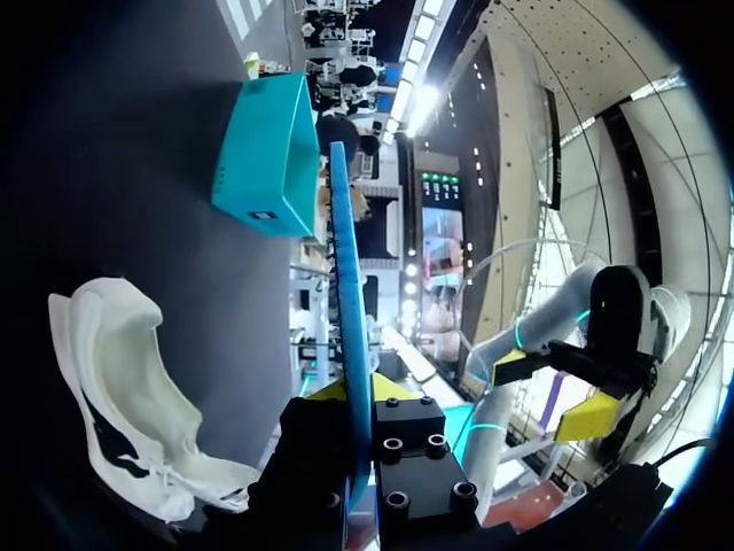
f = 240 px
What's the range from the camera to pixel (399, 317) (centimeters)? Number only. 667
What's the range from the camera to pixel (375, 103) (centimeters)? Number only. 516
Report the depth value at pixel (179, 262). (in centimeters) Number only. 28
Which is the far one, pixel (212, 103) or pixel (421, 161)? pixel (421, 161)
